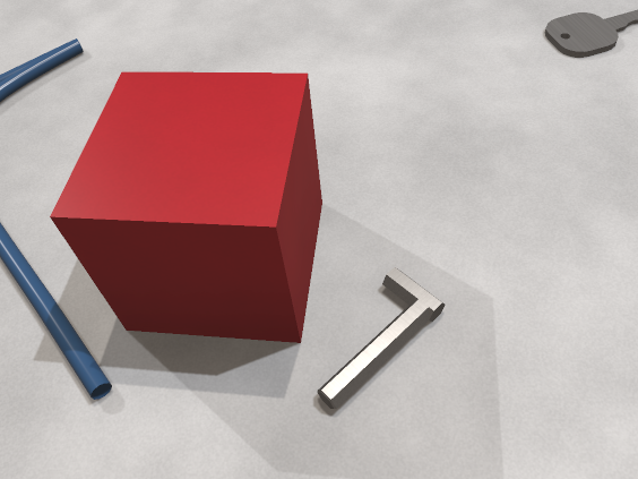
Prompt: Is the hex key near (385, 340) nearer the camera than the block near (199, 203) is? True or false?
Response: false

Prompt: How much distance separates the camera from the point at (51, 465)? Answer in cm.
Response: It's 16.1 centimetres away.

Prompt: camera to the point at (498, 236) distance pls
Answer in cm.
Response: Roughly 19.6 centimetres.

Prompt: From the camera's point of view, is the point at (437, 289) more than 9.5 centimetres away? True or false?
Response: true

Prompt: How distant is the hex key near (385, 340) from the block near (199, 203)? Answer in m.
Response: Somewhere around 0.065 metres.

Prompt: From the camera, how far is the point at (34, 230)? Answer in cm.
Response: Approximately 21.4 centimetres.

